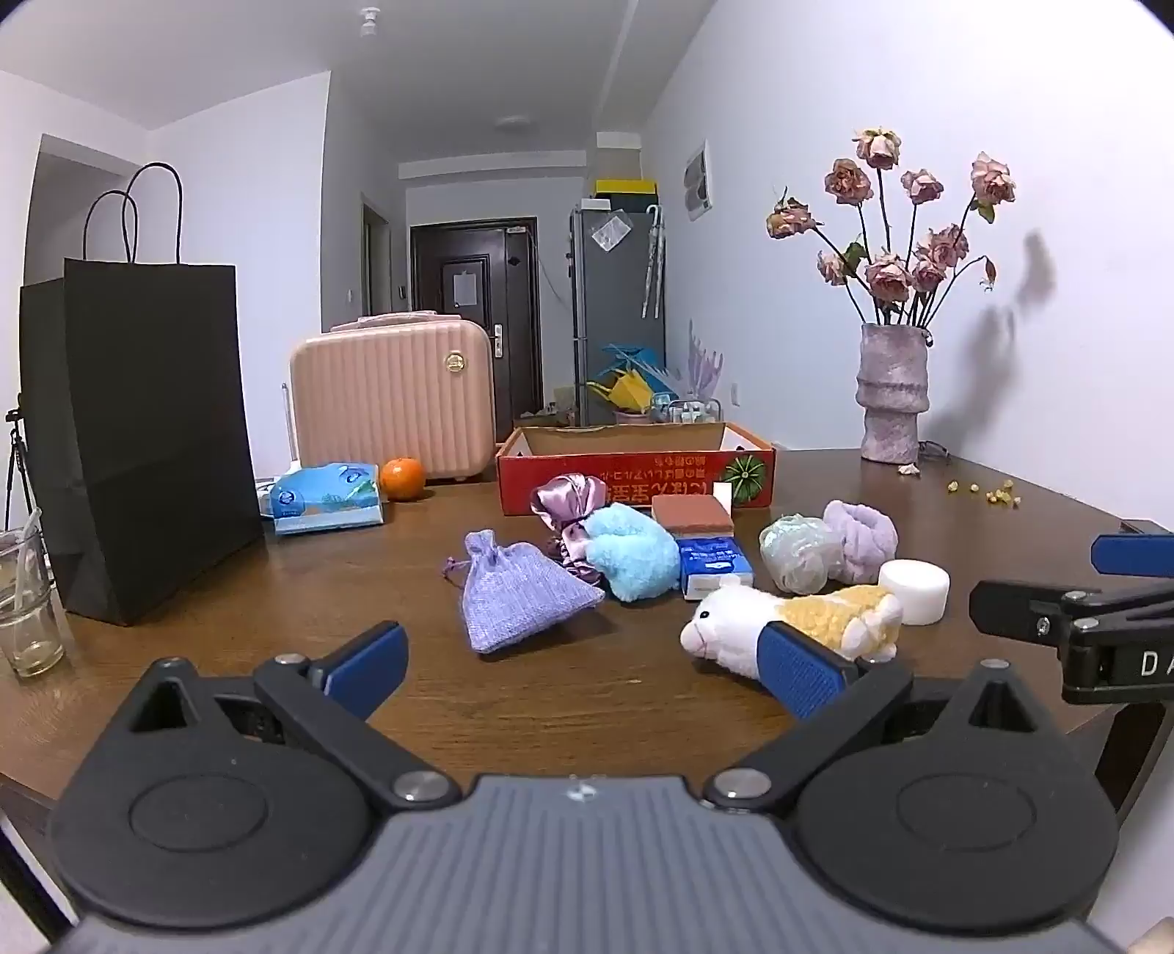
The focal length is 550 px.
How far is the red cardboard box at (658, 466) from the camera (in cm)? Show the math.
Actual size ≈ 32.3 cm
Edge pixels: (498, 472), (774, 463)
Apparent size = √((774 − 498)² + (472 − 463)²) = 276 px
Depth = focal length × actual size ÷ apparent size = 550 × 32.3 ÷ 276 = 64.4 cm
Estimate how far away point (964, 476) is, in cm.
74.3
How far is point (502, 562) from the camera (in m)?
0.410
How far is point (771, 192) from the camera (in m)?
1.612
